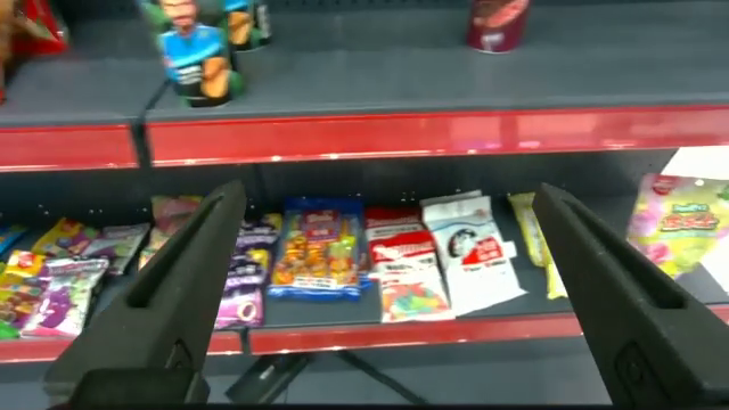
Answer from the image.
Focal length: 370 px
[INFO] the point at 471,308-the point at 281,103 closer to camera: the point at 281,103
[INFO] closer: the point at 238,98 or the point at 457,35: the point at 238,98
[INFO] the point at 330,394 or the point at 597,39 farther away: the point at 330,394
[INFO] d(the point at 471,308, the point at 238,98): 50.6 cm
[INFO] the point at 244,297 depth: 64.8 cm
